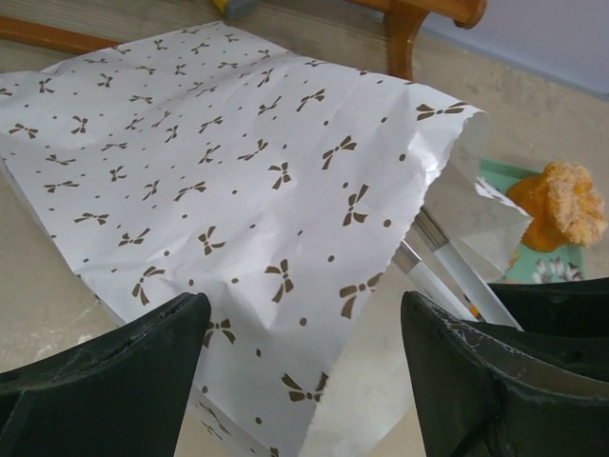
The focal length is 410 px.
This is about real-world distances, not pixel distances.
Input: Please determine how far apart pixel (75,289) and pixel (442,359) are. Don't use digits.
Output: thirty-seven centimetres
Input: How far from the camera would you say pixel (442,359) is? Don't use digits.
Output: ten centimetres
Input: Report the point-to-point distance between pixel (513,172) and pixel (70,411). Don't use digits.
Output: sixty-six centimetres
